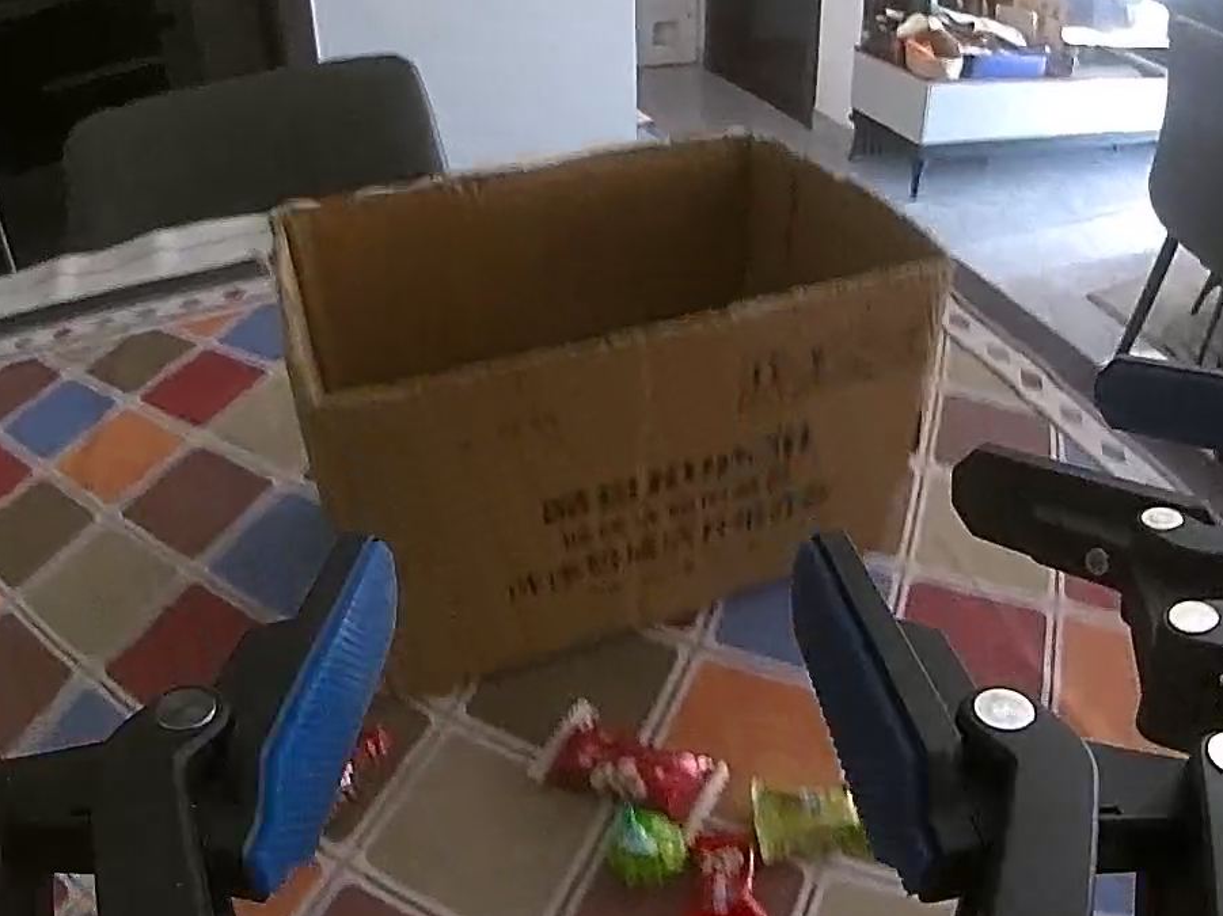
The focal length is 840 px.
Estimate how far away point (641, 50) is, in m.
3.638
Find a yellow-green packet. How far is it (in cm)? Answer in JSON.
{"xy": [804, 818], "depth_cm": 24.6}
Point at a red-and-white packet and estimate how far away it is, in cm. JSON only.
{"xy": [634, 774], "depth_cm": 26.0}
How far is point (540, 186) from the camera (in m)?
0.370
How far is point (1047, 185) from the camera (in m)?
2.561
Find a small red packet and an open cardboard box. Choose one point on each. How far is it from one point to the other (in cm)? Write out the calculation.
Small red packet: at (722, 889), depth ≈ 22.5 cm
Open cardboard box: at (616, 418), depth ≈ 26.0 cm
Difference in the image plane ≈ 15.7 cm
Depth difference = 26.0 - 22.5 = 3.5 cm
Straight-line distance = √(difference in the image plane² + depth difference²) = √(15.7² + 3.5²) = 16.1 cm
